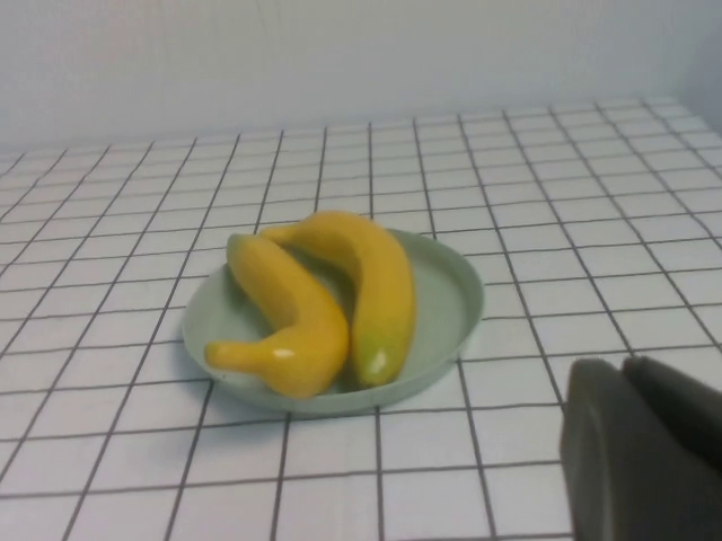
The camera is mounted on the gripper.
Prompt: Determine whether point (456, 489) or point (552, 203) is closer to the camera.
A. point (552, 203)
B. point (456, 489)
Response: B

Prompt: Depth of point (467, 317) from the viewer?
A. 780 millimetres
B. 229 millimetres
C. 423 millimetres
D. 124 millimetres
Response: C

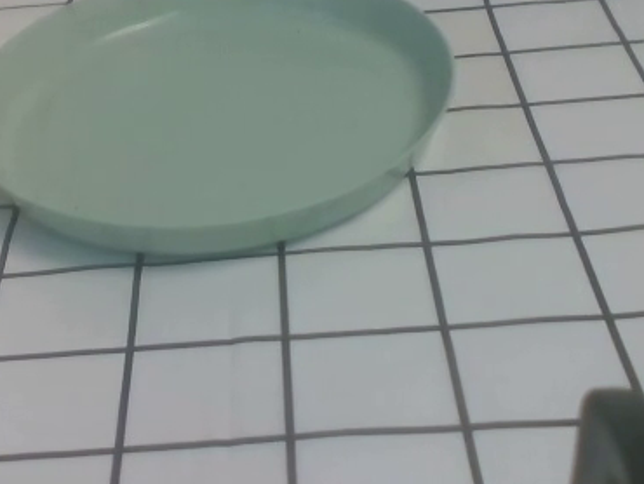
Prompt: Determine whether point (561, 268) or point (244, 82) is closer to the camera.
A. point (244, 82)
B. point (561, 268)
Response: B

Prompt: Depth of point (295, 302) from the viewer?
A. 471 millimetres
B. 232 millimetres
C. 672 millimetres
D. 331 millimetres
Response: D

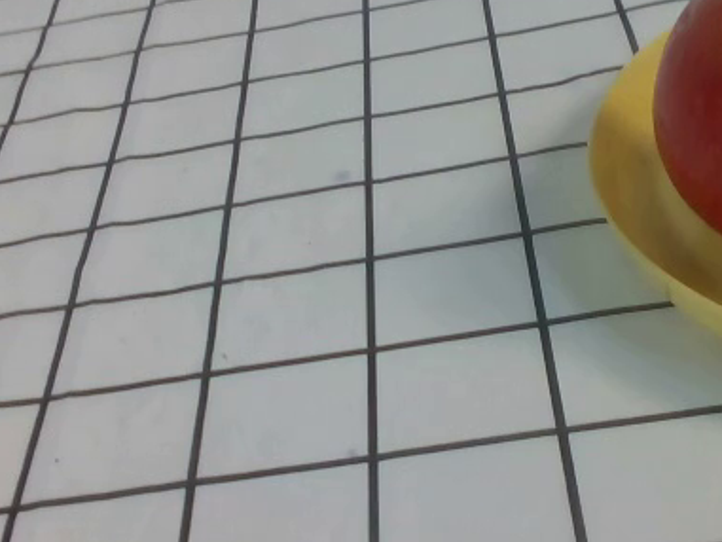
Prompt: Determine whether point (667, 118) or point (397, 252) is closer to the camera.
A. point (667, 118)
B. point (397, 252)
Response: A

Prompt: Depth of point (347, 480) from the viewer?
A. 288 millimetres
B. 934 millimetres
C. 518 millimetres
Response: A

